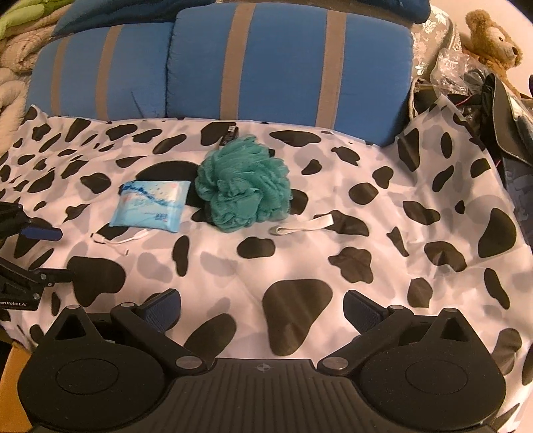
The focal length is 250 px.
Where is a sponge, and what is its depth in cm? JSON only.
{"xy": [243, 187], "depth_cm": 29.2}
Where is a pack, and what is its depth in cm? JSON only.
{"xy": [150, 207], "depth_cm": 33.7}
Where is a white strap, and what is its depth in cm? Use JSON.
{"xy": [302, 226], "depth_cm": 33.9}
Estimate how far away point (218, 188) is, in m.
0.328
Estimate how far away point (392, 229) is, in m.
0.352
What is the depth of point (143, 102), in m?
0.541
